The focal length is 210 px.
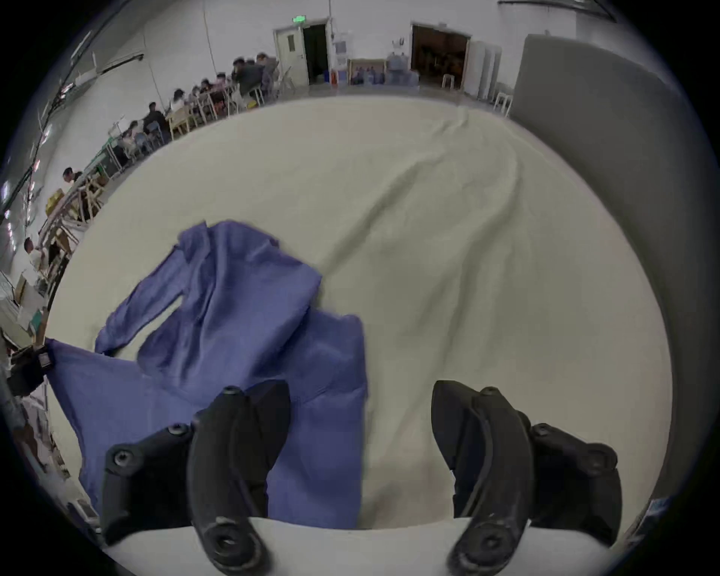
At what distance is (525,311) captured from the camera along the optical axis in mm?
156

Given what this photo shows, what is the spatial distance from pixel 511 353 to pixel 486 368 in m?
0.03

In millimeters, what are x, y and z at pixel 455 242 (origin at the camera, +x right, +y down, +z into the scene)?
(97, -46, 198)

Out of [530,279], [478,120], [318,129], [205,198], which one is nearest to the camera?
[530,279]

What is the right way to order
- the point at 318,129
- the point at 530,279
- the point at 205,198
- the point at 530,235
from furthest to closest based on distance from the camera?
the point at 318,129 > the point at 205,198 > the point at 530,235 > the point at 530,279

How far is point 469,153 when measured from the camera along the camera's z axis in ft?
1.03

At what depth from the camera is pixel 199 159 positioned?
0.38 m

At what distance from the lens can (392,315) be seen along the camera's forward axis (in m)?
0.16

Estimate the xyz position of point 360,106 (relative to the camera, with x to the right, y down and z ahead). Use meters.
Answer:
(0.002, -0.558, 0.500)

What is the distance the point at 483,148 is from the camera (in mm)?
337

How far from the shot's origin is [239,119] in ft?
1.91

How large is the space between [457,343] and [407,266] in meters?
0.08

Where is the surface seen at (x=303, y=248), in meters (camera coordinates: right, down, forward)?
(-0.054, -0.039, 0.198)

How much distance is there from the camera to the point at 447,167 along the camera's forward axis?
10.96 inches

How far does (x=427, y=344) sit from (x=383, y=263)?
7.9 cm

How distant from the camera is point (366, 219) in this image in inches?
8.49

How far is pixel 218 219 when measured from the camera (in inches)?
9.21

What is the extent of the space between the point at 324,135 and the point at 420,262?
13.89 inches

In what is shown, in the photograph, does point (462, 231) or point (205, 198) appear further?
point (205, 198)

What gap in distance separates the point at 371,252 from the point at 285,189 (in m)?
0.16

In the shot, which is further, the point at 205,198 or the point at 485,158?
the point at 485,158

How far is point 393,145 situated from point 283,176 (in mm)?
198

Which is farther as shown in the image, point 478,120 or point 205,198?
point 478,120
